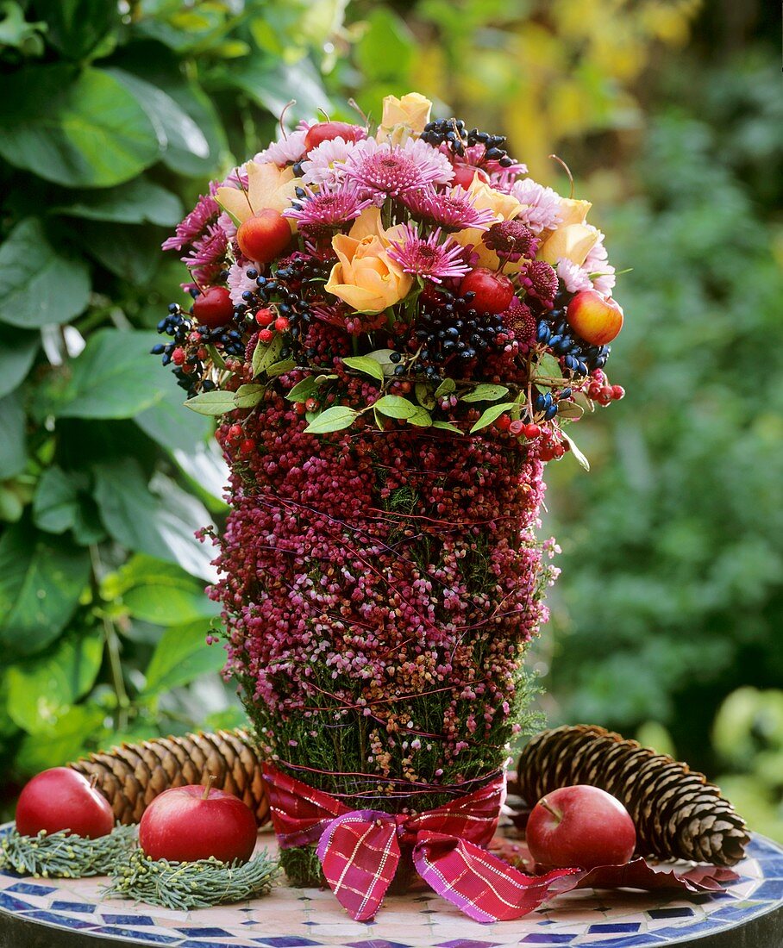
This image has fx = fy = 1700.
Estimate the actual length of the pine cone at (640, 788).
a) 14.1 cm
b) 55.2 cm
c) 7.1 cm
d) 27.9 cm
a) 14.1 cm
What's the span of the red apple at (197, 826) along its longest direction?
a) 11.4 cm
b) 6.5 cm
b) 6.5 cm
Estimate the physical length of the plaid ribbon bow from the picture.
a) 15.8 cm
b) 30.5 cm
a) 15.8 cm
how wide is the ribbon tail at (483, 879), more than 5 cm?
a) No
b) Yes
a) No
